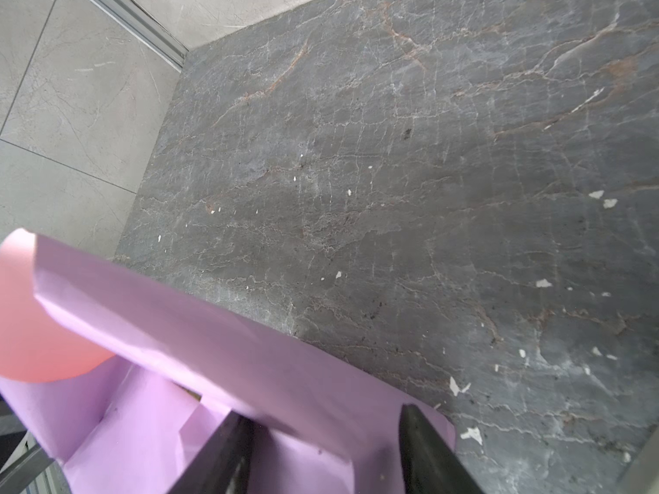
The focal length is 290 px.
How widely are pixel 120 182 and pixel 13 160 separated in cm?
14.7

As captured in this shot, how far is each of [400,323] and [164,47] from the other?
688mm

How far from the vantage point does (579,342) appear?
151 millimetres

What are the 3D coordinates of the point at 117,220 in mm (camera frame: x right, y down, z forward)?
(-429, -50, 591)

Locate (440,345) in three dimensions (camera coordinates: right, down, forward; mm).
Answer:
(71, 59, 188)

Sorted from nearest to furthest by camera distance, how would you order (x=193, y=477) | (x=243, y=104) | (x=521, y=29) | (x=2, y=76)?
(x=193, y=477)
(x=521, y=29)
(x=243, y=104)
(x=2, y=76)

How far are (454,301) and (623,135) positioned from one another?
12.5 cm

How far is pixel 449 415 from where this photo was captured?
176 mm

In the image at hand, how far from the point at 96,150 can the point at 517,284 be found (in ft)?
2.27

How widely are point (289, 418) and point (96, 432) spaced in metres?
0.11

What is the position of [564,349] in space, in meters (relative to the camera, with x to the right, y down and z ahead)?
(0.124, 0.050, 0.154)

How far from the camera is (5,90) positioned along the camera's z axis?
45.0cm

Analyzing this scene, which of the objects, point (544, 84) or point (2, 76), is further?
point (2, 76)

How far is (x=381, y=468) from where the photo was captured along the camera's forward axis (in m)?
0.08

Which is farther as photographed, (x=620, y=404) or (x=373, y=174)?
(x=373, y=174)

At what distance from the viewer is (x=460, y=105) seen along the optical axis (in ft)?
0.72

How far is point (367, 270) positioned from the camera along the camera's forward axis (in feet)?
0.76

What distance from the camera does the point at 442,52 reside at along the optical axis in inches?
9.46

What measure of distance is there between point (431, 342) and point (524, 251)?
3.02 inches

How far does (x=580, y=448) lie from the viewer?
14.2 cm

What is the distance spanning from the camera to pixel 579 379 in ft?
0.48

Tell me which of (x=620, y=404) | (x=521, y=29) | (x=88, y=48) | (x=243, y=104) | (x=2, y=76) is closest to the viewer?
(x=620, y=404)

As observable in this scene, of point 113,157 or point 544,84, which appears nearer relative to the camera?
point 544,84
